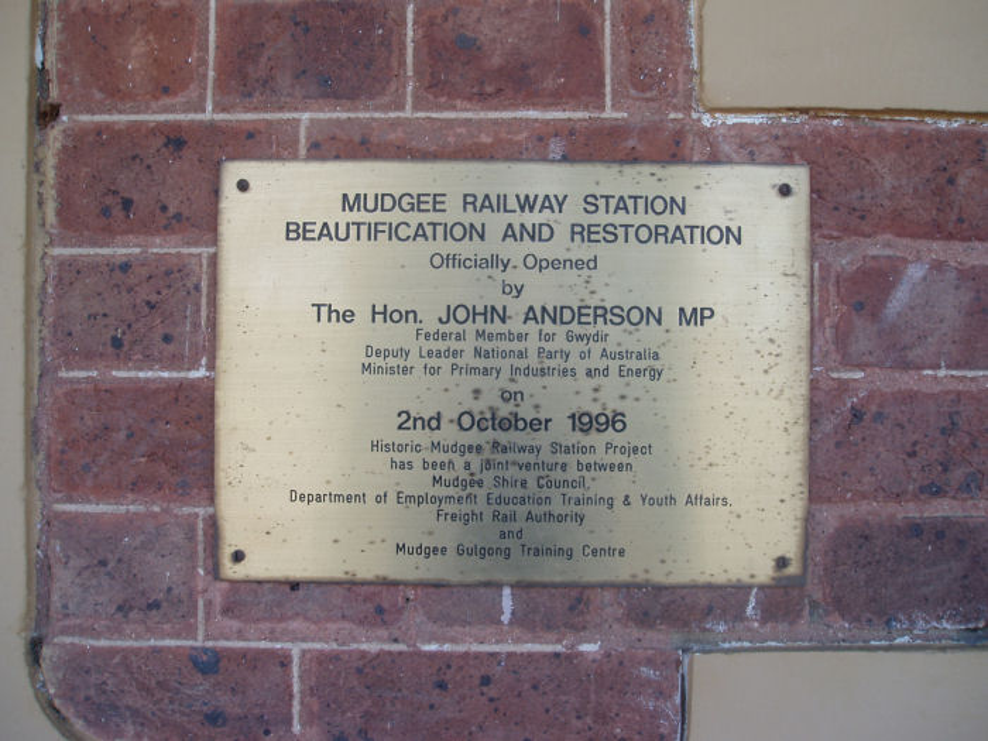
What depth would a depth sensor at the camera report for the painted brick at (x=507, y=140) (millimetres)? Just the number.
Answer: 509
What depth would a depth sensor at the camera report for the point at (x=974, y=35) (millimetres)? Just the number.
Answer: 504
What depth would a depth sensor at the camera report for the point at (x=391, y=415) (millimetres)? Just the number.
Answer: 502
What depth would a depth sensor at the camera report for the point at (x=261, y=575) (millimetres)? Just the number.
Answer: 506
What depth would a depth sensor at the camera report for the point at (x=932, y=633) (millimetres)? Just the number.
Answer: 507
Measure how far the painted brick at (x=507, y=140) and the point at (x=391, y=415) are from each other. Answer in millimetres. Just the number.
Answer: 181
